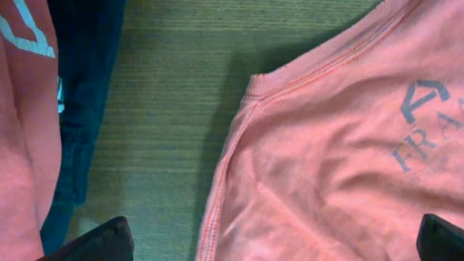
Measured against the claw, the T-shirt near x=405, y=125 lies right.
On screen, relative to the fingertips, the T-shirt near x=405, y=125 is higher.
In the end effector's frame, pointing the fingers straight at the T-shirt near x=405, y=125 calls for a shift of 10.1 centimetres right and 2.9 centimetres down.
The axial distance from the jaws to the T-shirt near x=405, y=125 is 13.8 centimetres.
